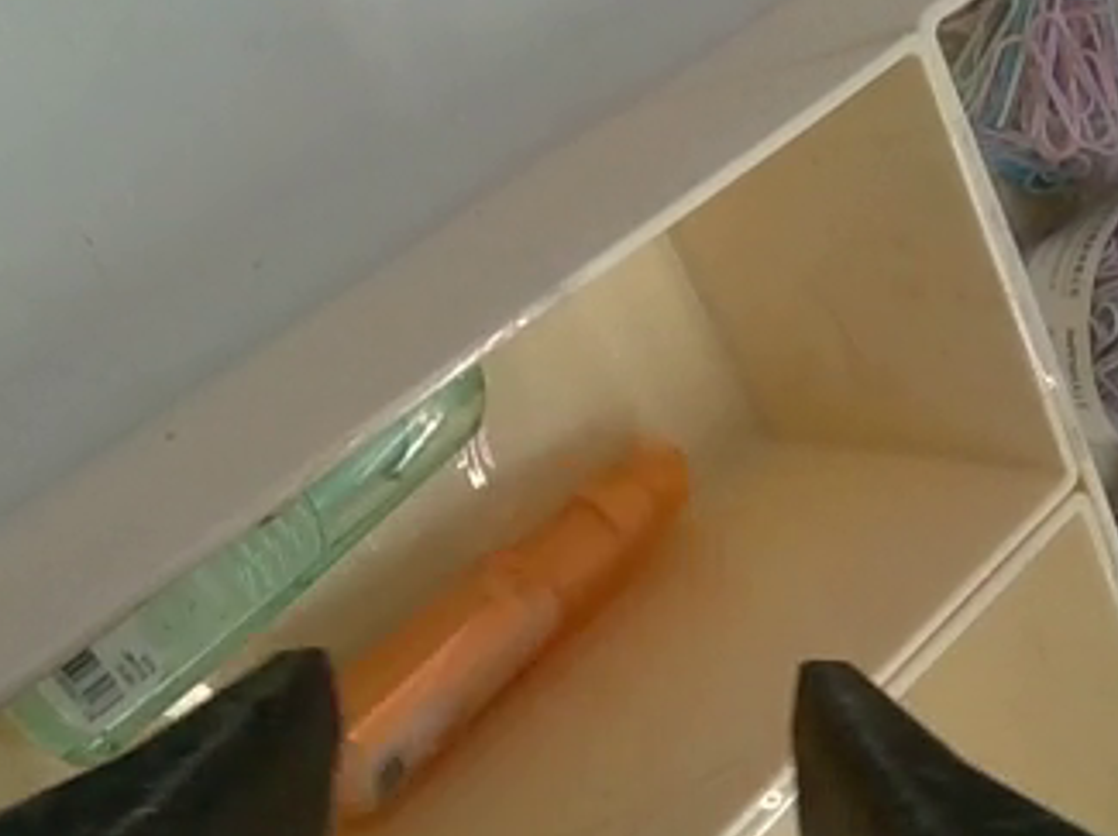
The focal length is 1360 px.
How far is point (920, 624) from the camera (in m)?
0.19
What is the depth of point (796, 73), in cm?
19.0
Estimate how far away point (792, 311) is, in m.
0.23
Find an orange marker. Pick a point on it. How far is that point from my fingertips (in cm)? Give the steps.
Where the fingertips would meet: at (558, 688), depth ≈ 14.9 cm
Orange marker: at (462, 651), depth ≈ 21.7 cm
Ahead = object depth − fingertip depth = 21.7 − 14.9 = 6.8 cm
Right of the fingertips ≈ -1.8 cm
Down from the fingertips ≈ 0.2 cm
Total distance = √(ahead² + right² + down²) = √(6.8² + (-1.8)² + 0.2²) = 7.0 cm
